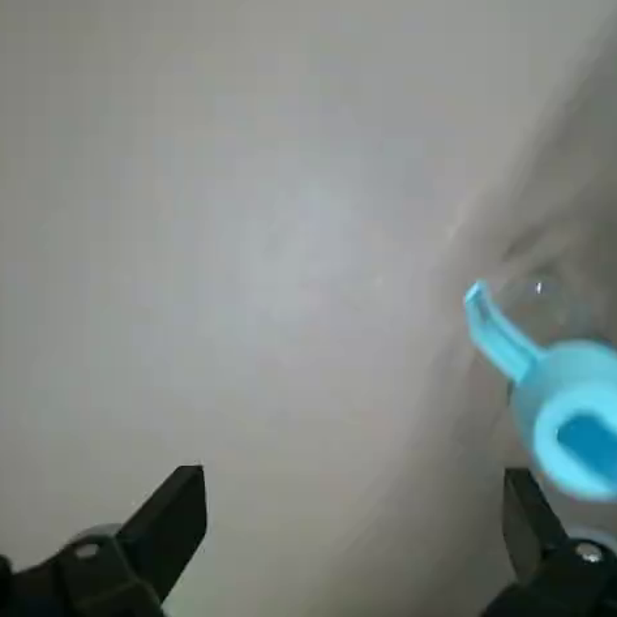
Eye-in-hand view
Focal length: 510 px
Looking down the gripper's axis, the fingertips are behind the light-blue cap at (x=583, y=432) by 0.098 m.
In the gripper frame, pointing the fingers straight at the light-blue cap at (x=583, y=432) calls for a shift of 0.107 m right and 0.023 m down.
